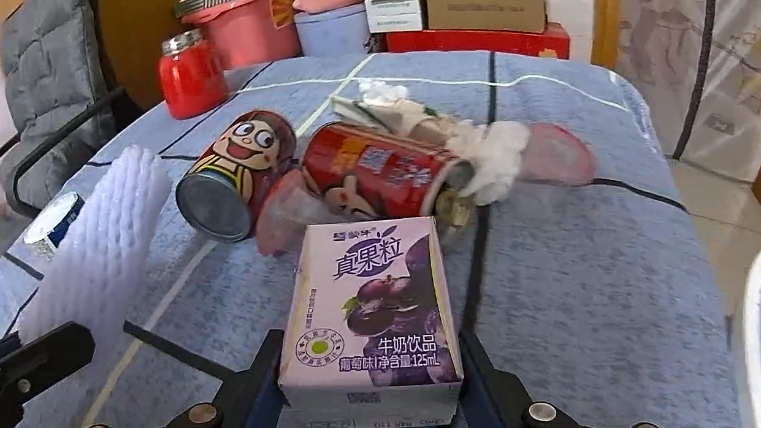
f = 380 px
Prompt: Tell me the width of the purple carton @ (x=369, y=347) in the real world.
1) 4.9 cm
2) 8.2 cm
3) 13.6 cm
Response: 1) 4.9 cm

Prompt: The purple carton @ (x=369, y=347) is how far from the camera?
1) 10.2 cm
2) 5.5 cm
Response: 1) 10.2 cm

